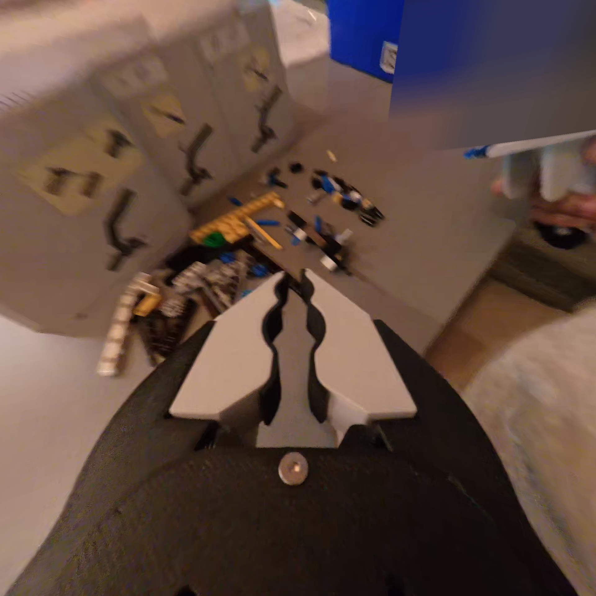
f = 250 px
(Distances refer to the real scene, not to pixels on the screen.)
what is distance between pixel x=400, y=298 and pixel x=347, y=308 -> 0.145 meters or so.
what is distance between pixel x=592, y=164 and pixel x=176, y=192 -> 0.366 meters or so.
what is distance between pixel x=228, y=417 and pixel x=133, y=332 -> 0.199 meters or so.
